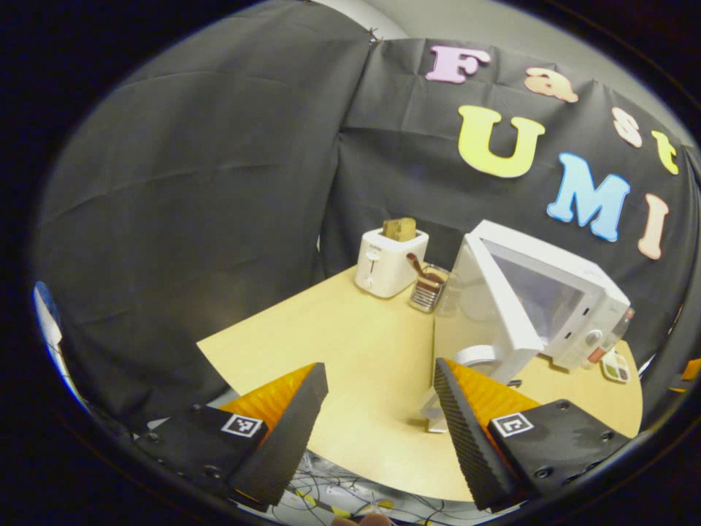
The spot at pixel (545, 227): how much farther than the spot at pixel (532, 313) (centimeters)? 16.5 cm
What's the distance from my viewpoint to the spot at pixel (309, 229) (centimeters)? 101.3 cm
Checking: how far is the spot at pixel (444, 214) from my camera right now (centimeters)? 86.2 cm
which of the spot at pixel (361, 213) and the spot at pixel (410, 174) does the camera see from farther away the spot at pixel (361, 213)
